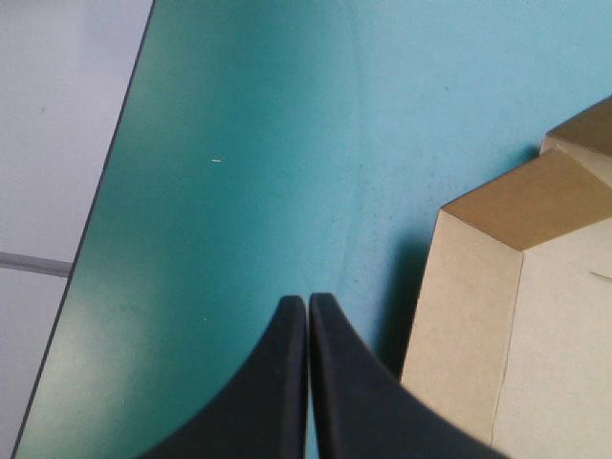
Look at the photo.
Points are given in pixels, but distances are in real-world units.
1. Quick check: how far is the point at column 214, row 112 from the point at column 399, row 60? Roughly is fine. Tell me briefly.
Roughly 0.17 m in a straight line.
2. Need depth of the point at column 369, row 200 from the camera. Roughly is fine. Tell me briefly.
About 0.39 m.
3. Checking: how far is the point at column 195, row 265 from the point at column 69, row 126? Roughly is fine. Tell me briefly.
Estimated: 0.17 m.
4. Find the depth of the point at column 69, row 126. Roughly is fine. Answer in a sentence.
I'd say 0.41 m.
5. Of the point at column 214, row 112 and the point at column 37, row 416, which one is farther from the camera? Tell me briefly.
Looks like the point at column 214, row 112.
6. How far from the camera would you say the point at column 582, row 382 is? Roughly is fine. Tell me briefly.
Roughly 0.38 m.
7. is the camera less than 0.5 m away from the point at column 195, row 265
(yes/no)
Yes.
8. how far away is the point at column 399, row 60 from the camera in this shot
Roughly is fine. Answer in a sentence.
It's 0.43 m away.
